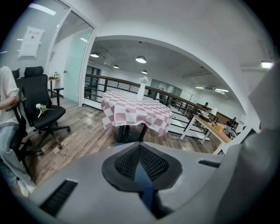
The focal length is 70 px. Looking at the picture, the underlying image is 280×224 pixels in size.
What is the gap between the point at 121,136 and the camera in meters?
0.98

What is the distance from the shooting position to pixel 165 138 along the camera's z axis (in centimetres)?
147.1

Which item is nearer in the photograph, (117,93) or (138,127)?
(117,93)

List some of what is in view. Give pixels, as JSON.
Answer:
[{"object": "backrest", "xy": [35, 91]}]

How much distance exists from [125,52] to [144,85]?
4847 mm

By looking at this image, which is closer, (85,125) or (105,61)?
(85,125)

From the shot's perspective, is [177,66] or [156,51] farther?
[177,66]

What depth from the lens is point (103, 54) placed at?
3.40 m

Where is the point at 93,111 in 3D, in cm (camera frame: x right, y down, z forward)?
(-132.5, 1.2, 167.2)

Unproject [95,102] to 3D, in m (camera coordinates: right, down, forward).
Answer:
(-1.417, -0.258, 1.916)

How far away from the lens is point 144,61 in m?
2.68

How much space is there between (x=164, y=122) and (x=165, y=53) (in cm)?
443.7

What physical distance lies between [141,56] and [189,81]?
5.65m

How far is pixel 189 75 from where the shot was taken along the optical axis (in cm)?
431.8

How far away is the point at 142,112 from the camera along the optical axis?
541mm

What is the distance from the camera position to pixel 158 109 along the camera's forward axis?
0.76 m

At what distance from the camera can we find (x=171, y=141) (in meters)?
1.39

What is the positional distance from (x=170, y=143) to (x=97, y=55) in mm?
5083
